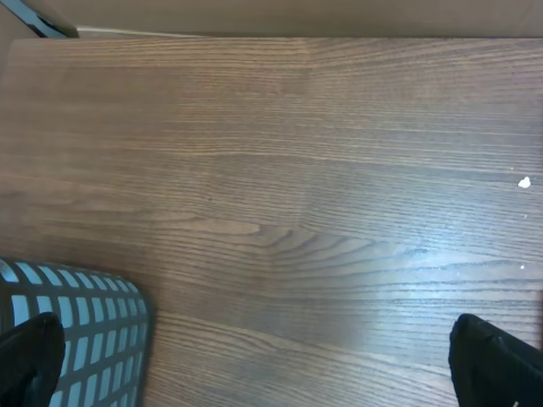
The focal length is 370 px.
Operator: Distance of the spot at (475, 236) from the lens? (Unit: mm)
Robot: about 402 millimetres
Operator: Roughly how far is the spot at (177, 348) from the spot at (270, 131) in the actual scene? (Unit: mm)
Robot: about 291 millimetres
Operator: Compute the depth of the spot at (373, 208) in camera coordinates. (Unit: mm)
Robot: about 427 millimetres
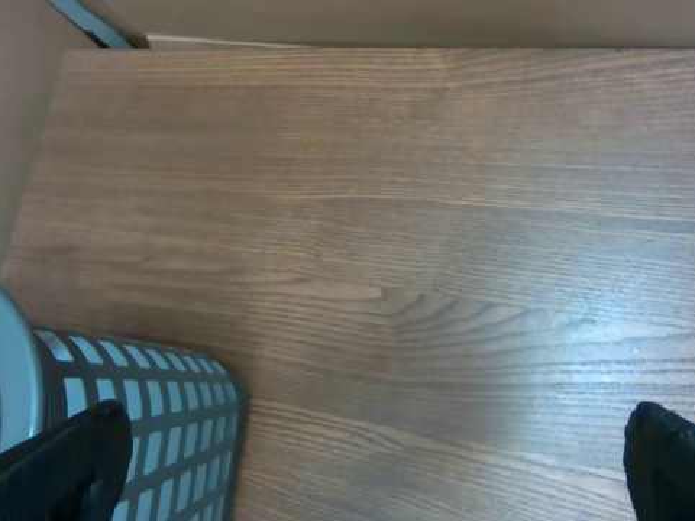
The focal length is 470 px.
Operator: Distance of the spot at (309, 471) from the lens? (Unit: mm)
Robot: about 430 millimetres
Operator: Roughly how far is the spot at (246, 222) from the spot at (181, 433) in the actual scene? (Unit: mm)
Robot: about 237 millimetres
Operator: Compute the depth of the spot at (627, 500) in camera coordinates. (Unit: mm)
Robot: about 355 millimetres
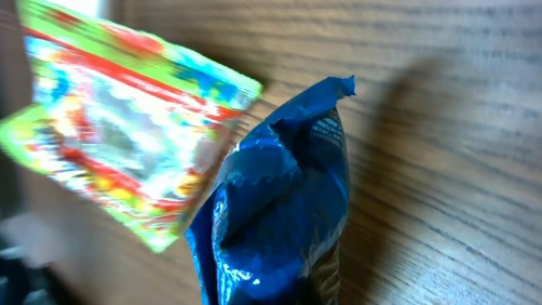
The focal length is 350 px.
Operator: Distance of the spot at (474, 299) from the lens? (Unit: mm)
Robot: about 144 millimetres
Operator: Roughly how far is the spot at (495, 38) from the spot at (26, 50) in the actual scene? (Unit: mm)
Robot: about 439 millimetres
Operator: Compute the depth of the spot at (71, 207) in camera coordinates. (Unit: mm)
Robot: about 415 millimetres
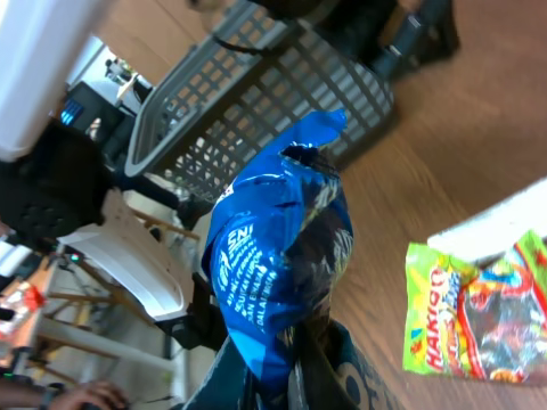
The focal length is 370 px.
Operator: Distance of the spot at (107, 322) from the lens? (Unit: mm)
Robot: about 3268 millimetres
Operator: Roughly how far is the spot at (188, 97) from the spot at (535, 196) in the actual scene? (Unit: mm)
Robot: about 627 millimetres
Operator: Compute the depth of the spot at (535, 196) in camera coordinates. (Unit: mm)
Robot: about 404 millimetres
